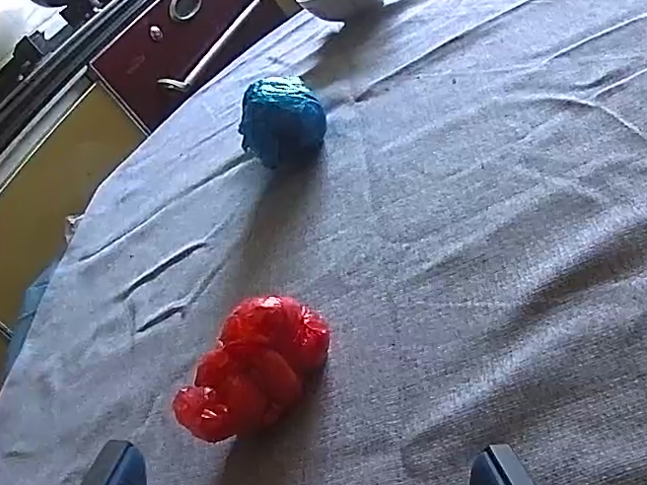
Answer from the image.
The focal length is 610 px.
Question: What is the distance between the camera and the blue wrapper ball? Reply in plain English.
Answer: Depth: 0.436m.

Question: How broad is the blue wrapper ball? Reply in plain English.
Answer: About 0.066m across.

